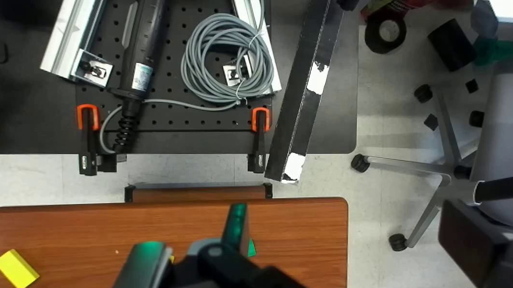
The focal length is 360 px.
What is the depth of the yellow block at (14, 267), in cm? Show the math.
Physical span ≈ 6.1 cm
Edge pixels: (2, 255), (29, 283)
Apparent span = sqrt((29 - 2)^2 + (283 - 255)^2) = 39 px
Distance from the camera = focal length * physical span / apparent span = 360 * 6.1 / 39 = 56.3 cm
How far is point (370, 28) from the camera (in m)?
1.35
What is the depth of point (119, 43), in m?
0.55
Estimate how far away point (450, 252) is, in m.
0.15
